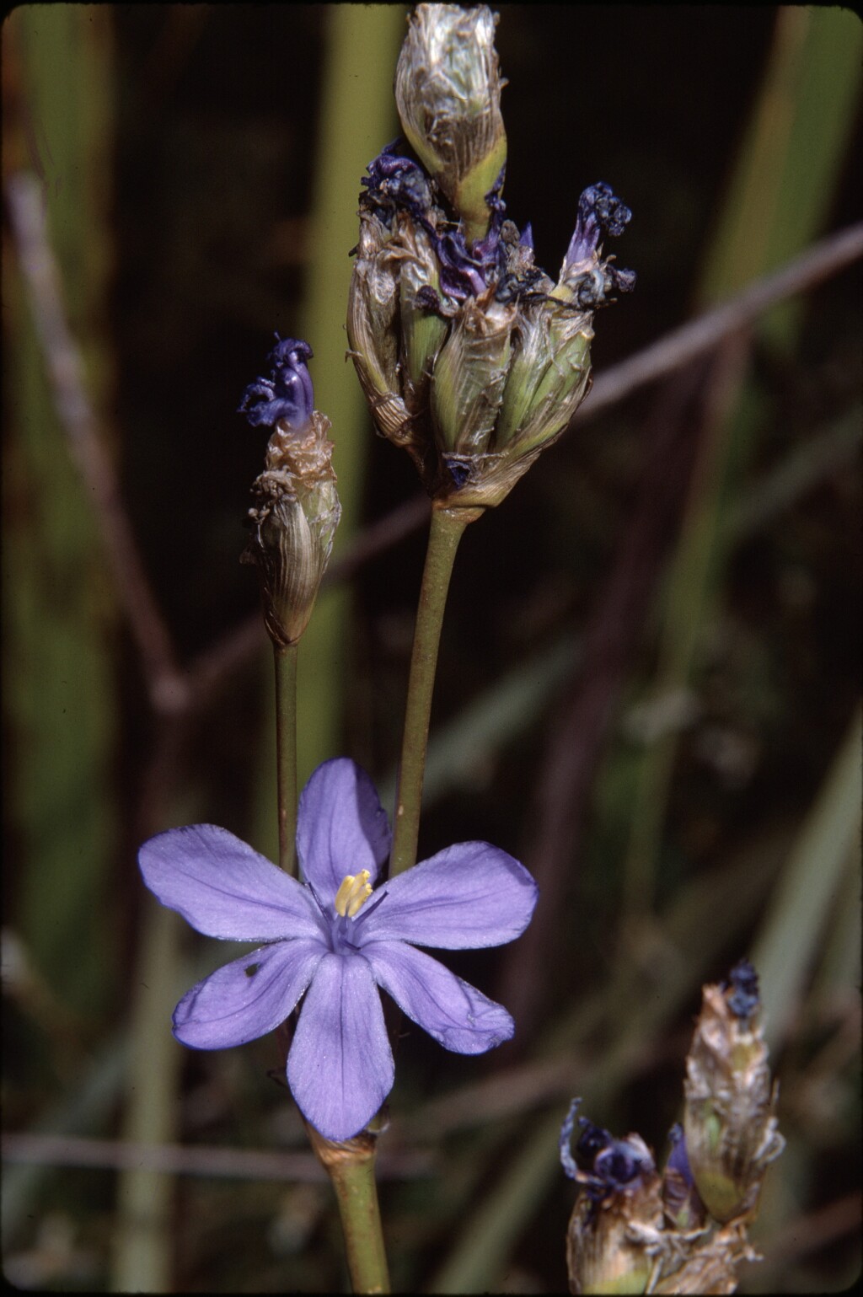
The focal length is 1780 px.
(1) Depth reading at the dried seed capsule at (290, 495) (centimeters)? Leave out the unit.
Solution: 15.6
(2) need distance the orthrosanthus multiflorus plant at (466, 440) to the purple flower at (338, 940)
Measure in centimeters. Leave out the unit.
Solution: 4.9
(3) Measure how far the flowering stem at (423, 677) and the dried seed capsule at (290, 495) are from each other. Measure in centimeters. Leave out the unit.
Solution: 2.0
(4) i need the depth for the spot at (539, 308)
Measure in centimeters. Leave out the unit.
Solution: 15.5
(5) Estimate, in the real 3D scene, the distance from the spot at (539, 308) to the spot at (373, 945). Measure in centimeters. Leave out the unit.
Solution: 6.0
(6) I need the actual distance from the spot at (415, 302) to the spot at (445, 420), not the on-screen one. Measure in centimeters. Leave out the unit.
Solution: 1.1
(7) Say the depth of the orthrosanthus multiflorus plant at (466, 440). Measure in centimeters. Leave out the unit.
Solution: 15.2
